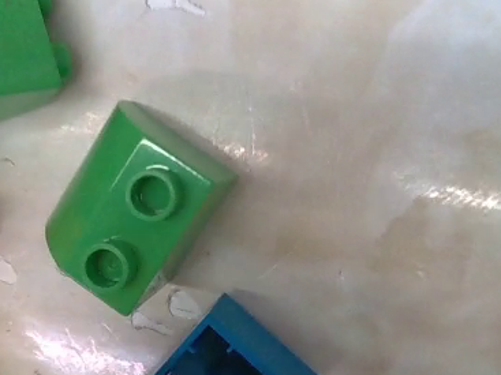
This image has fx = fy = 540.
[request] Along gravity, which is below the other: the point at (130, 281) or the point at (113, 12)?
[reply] the point at (113, 12)
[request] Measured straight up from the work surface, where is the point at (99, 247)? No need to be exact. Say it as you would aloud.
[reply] thirty-four millimetres
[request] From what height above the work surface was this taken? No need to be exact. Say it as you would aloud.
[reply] one hundred twenty-three millimetres
